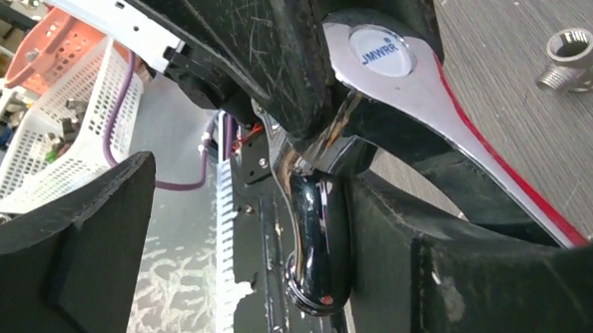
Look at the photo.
Query: Give the lateral move that would center the gripper on the threaded metal fitting at (575,73). I need it in millimeters. Digits only. Use signs: + is left.
Result: -218
Query: what depth is the threaded metal fitting at (575,73) at
I need it in millimeters. Digits only.
Result: 280
